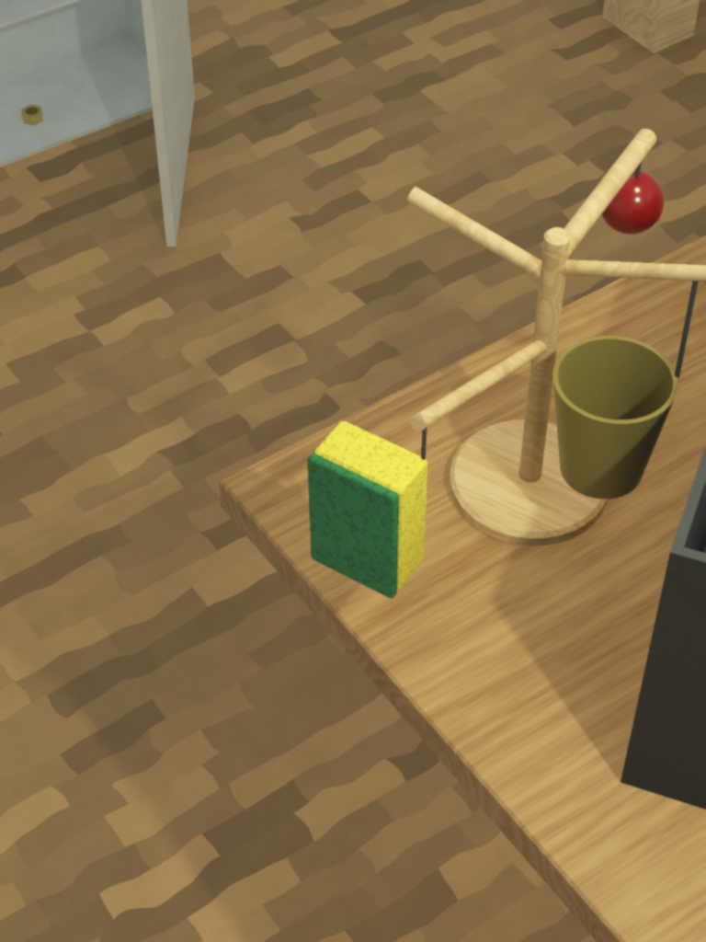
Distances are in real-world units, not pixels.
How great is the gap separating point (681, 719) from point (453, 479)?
10.99 inches

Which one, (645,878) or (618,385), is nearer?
(645,878)

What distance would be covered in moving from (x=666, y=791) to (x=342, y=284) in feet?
5.464

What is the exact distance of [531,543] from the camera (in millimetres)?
1166

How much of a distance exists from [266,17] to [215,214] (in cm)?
55.6

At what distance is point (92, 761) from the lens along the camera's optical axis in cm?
205.3

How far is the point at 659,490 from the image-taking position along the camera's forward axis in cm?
120.5

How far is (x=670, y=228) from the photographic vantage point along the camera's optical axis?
2.707m

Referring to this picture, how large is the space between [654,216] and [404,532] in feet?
0.970

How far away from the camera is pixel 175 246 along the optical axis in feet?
8.768

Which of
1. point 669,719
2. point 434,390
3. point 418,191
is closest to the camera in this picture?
point 669,719

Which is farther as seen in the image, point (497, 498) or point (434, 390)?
point (434, 390)

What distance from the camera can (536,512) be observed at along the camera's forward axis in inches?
46.18

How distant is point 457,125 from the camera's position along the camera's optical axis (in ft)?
9.465

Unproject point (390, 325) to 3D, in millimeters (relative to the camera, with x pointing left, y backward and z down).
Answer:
(-55, -2559, -216)

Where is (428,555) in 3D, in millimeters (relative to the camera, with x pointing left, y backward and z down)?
(-51, -1166, 57)

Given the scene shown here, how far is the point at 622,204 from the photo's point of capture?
1.131 meters
